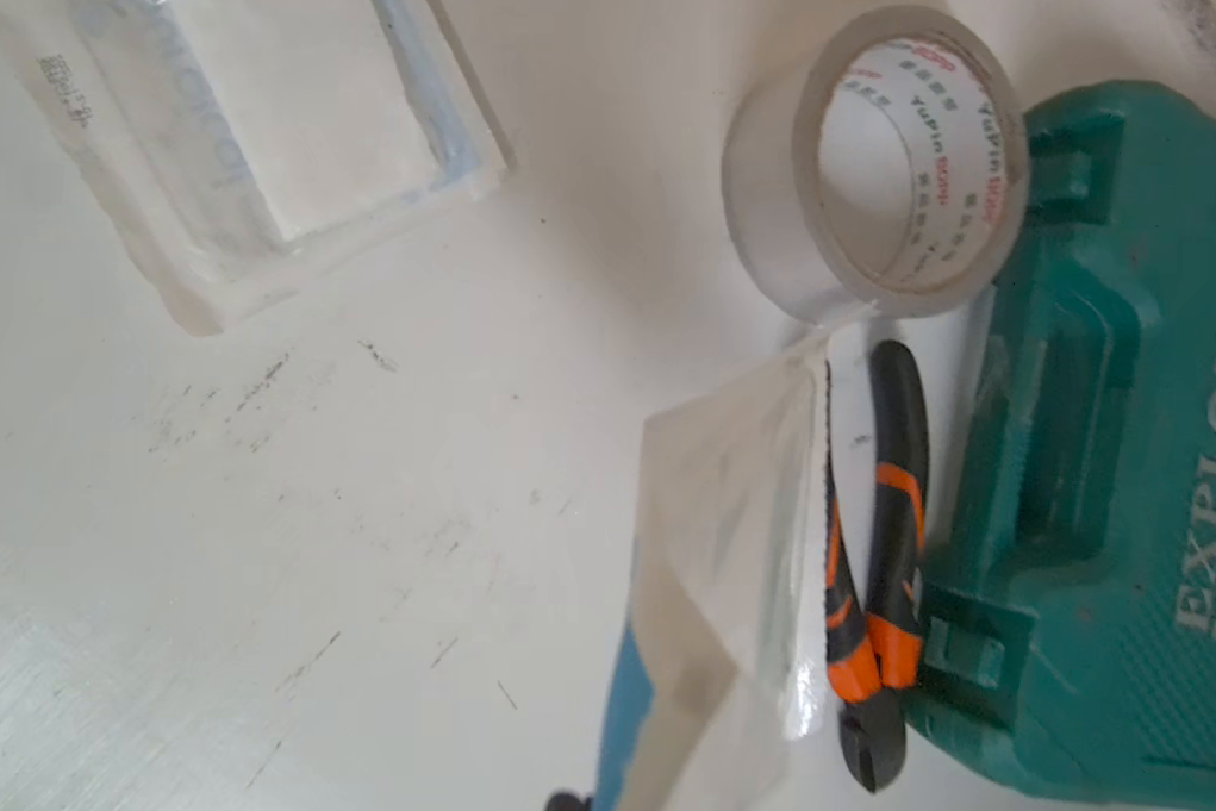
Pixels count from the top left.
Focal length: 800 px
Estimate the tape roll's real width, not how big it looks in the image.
10.6 centimetres

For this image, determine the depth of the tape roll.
31.2 centimetres

